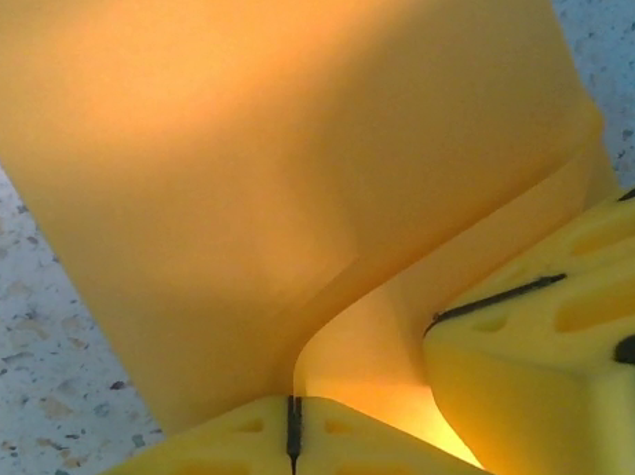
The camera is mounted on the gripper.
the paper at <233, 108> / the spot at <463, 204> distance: 4 cm
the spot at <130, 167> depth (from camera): 8 cm
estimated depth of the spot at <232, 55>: 9 cm
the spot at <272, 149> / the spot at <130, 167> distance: 2 cm
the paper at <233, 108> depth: 9 cm
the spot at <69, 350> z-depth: 8 cm
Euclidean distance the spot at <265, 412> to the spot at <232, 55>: 6 cm
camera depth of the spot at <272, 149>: 9 cm
